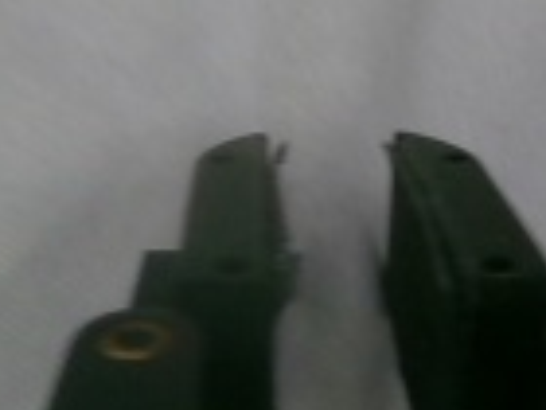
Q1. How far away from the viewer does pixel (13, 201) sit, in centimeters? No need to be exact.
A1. Roughly 11 cm.

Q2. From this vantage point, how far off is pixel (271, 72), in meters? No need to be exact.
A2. Roughly 0.13 m.

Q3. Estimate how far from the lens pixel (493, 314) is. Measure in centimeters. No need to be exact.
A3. Roughly 8 cm.

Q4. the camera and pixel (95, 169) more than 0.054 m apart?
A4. Yes.

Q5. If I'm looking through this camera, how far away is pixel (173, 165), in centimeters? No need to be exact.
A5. Roughly 12 cm.

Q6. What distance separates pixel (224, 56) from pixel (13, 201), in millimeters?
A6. Roughly 42 mm.

